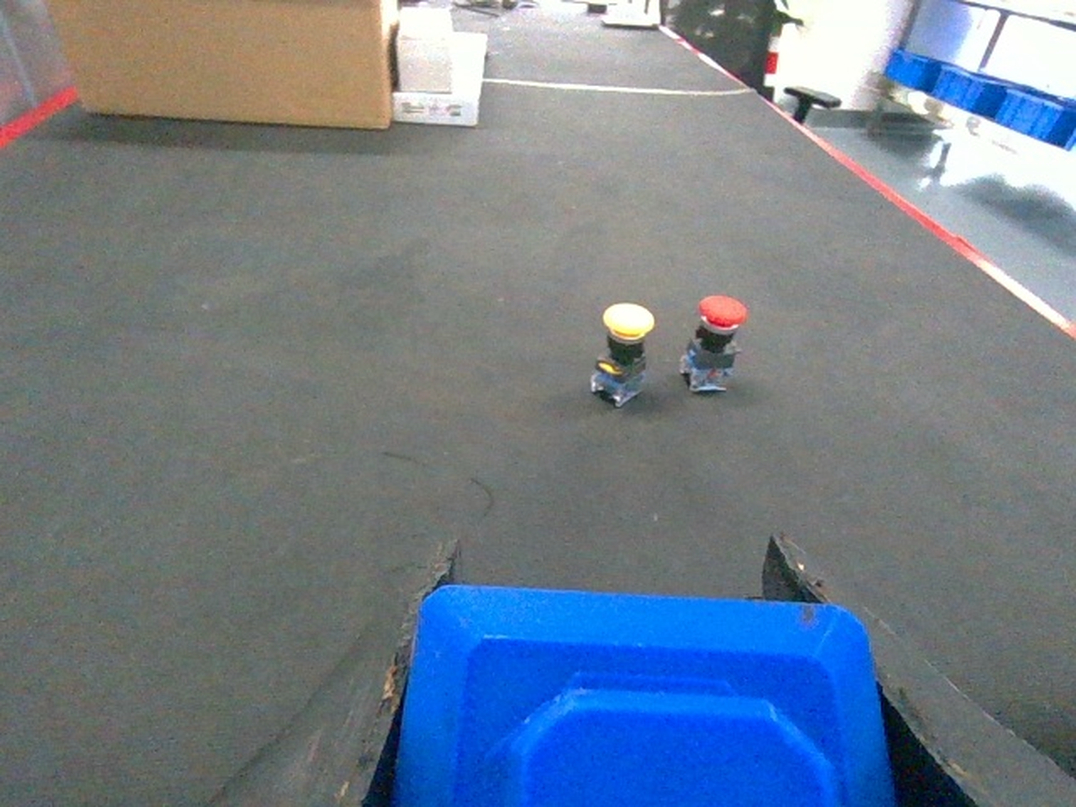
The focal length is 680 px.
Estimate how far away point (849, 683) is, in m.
0.068
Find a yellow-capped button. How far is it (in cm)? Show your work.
Location: (629, 320)
Opposite edges: (604, 322), (654, 322)
Size in the image = 654 - 604 = 50 px
Real size ≈ 4.0 cm
Distance from the camera = focal length · real size / size in the image = 680 · 4.0 / 50 = 54.4 cm
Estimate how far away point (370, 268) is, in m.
0.733
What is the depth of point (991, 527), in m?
0.492
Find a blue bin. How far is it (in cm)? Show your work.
Location: (565, 698)
Opposite edges: (406, 696), (878, 696)
Size in the image = 878 - 406 = 472 px
Real size ≈ 4.7 cm
Distance from the camera = focal length · real size / size in the image = 680 · 4.7 / 472 = 6.8 cm
